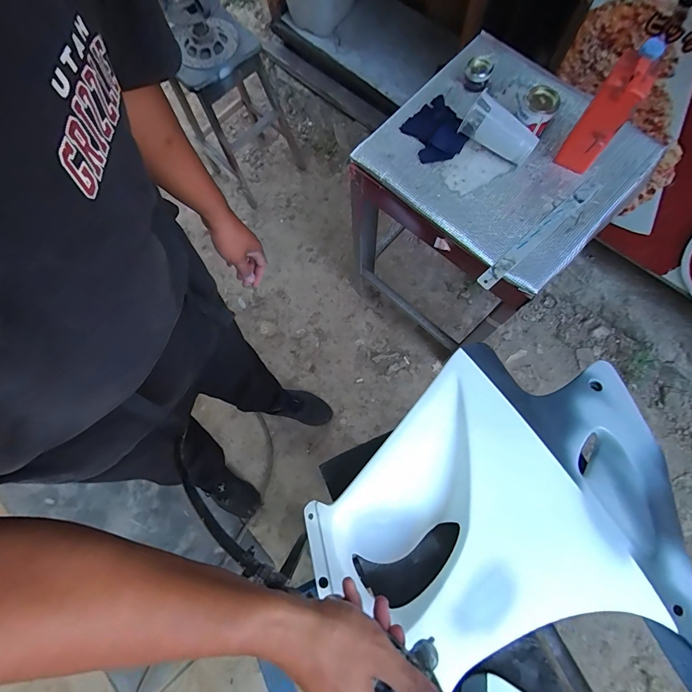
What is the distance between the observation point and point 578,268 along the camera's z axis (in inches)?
52.98

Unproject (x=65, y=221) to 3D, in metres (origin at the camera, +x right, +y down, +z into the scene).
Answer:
(-0.170, -0.075, 0.222)

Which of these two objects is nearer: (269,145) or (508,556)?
(508,556)

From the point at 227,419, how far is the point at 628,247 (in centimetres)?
147.7

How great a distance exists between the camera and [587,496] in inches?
20.16

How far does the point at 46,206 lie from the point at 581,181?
2.896 ft

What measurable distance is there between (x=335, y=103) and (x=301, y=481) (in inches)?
64.14

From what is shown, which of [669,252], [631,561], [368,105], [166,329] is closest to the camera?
[166,329]

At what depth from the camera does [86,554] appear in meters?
0.286

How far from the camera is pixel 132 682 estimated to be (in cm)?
115.1

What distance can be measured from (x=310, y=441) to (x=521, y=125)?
3.708ft

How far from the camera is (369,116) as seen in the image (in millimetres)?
1589

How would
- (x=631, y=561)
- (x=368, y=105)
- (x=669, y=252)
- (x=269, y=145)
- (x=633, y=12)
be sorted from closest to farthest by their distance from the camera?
1. (x=631, y=561)
2. (x=633, y=12)
3. (x=669, y=252)
4. (x=368, y=105)
5. (x=269, y=145)

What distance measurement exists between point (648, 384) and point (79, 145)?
5.289ft

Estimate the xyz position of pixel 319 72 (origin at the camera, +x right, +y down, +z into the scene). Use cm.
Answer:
(-12.0, -122.9, 164.2)

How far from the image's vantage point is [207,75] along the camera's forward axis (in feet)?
3.720

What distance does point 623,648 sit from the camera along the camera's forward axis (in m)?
1.096

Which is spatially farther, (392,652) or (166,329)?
(166,329)

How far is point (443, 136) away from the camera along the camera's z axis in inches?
31.08

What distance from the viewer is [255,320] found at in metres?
1.489

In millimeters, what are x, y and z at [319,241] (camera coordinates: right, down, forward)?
(-112, -451, 1576)

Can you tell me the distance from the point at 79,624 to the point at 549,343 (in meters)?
1.477

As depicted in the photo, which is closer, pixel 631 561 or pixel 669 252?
pixel 631 561
